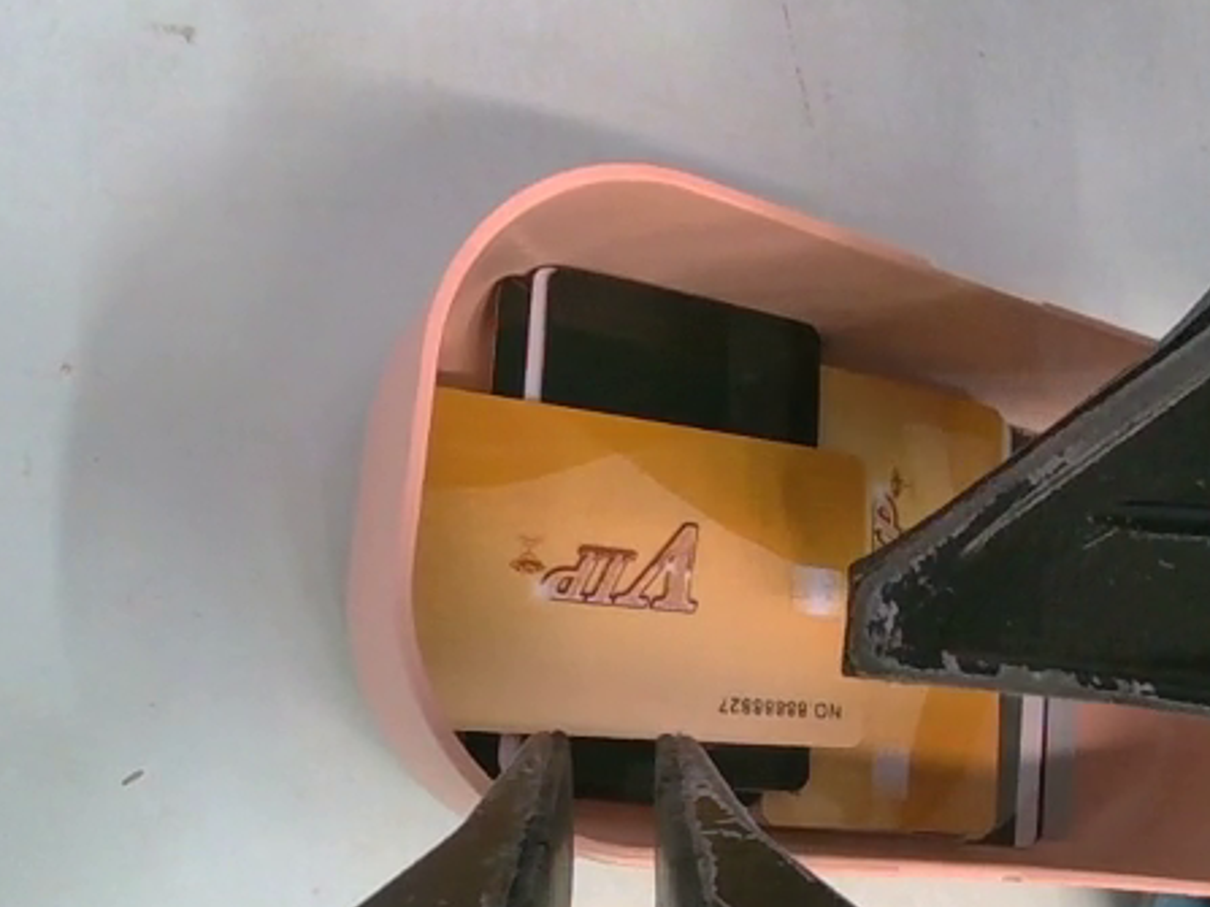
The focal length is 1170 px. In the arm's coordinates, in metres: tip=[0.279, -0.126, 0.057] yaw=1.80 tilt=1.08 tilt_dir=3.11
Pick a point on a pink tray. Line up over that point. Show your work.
Pink tray: pixel (1195, 791)
Going straight down, the gripper lands at: (478, 764)
Gap right in the image ≈ 0.135 m
Gap up in the image ≈ -0.006 m
Image right, in the arm's axes = (cos(yaw), sin(yaw)) = (cos(1.80), sin(1.80)) = (-0.227, 0.974)
Image up, in the arm's axes = (-sin(yaw), cos(yaw)) = (-0.974, -0.227)
Move = gap right × image right + gap up × image up = 0.135 × (-0.227, 0.974) + (-0.006) × (-0.974, -0.227) = (-0.025, 0.133) m
Target = tip + move = (0.279, -0.126) + (-0.025, 0.133) = (0.254, 0.007) m
Length of the move = √((-0.025)² + 0.133²) = 0.135 m
Lined up to begin with (within 0.02 m)? 0.135 ≥ 0.02, so no
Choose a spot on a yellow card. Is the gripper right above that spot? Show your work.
Yellow card: pixel (637, 548)
Going straight down, the gripper lands at: (478, 764)
Gap right in the image ≈ 0.022 m
Gap up in the image ≈ 0.036 m
Image right, in the arm's axes = (cos(yaw), sin(yaw)) = (cos(1.80), sin(1.80)) = (-0.227, 0.974)
Image up, in the arm's axes = (-sin(yaw), cos(yaw)) = (-0.974, -0.227)
Move = gap right × image right + gap up × image up = 0.022 × (-0.227, 0.974) + 0.036 × (-0.974, -0.227) = (-0.040, 0.013) m
Target = tip + move = (0.279, -0.126) + (-0.040, 0.013) = (0.239, -0.113) m
Length of the move = √((-0.040)² + 0.013²) = 0.042 m
Lined up (within 0.02 m)? 0.042 ≥ 0.02, so no
